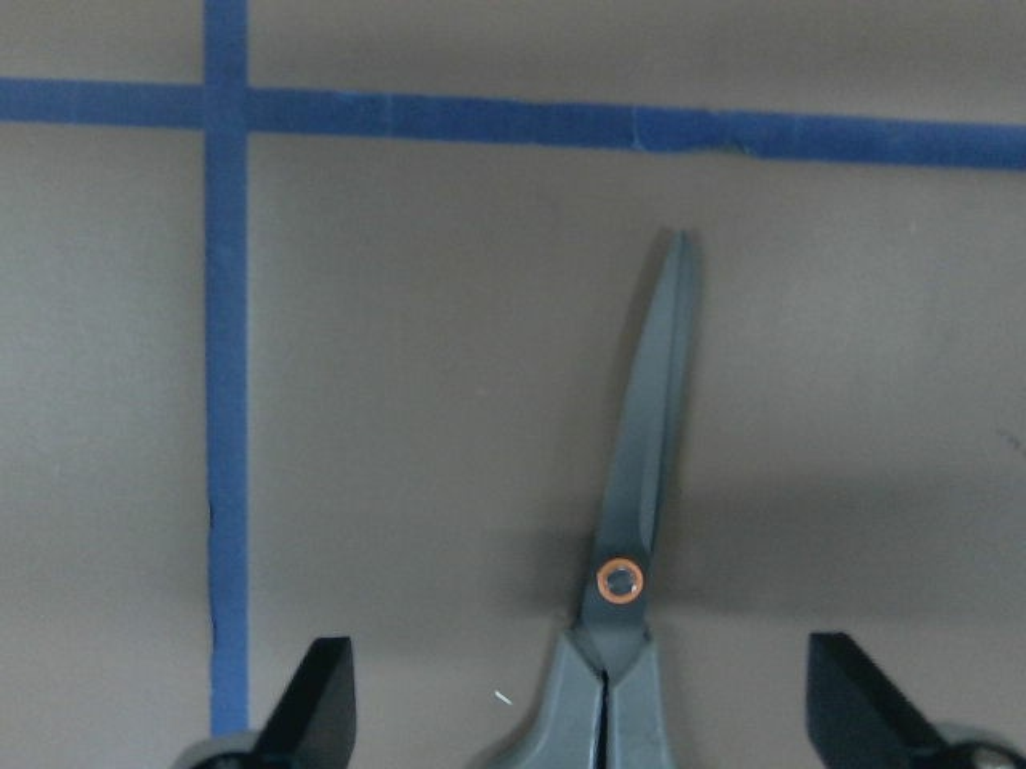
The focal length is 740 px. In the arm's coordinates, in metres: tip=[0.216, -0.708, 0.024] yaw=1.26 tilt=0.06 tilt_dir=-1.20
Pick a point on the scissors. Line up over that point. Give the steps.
Scissors: pixel (600, 716)
Spot straight below the gripper: (572, 617)
Offset right in the picture ≈ 0.007 m
Offset up in the picture ≈ -0.024 m
Picture right, in the arm's axes = (cos(yaw), sin(yaw)) = (cos(1.26), sin(1.26)) = (0.306, 0.952)
Picture up, in the arm's axes = (-sin(yaw), cos(yaw)) = (-0.952, 0.306)
Move = offset right · picture right + offset up · picture up = 0.007 · (0.306, 0.952) + (-0.024) · (-0.952, 0.306) = (0.025, -0.001) m
Target = tip + move = (0.216, -0.708) + (0.025, -0.001) = (0.241, -0.709) m
Distance to move = √(0.025² + (-0.001)²) = 0.025 m
Lined up before the move (within 0.02 m)? 0.025 ≥ 0.02, so no
